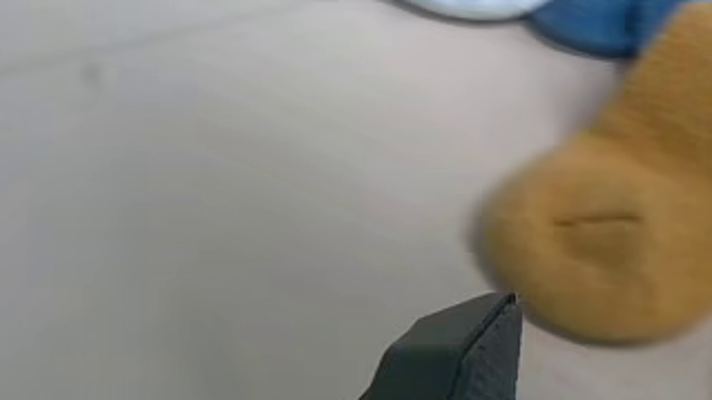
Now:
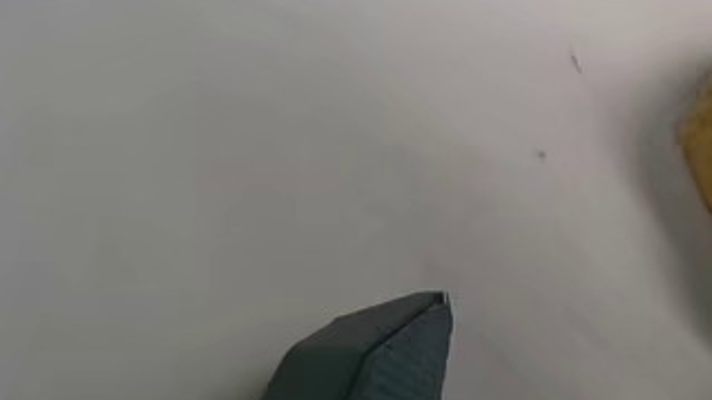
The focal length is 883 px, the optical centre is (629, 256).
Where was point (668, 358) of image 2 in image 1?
out of view
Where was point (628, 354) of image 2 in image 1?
out of view
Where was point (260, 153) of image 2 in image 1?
out of view
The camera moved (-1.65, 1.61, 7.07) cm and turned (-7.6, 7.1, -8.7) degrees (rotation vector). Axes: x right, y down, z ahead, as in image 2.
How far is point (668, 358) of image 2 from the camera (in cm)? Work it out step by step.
In image 1: out of view, so can't triangulate
Depth: about 11.6 cm
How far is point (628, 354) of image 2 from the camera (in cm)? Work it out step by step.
In image 1: out of view, so can't triangulate
Depth: about 11.3 cm
